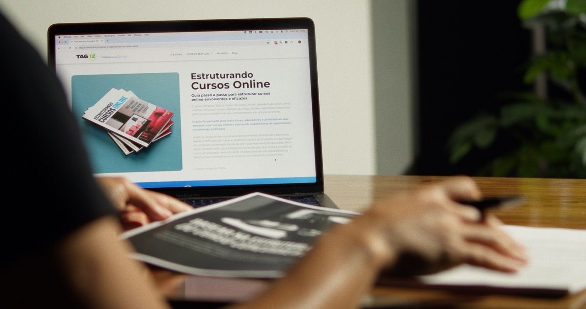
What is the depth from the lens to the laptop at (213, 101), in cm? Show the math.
Edges: (47, 58), (316, 58)
True size across the line of sight ≈ 29.2 cm
Apparent size = 316 − 47 = 269 px
Focal length ≈ 1230 px
Distance = focal length × true size / apparent size = 1230 × 29.2 / 269 = 133.5 cm
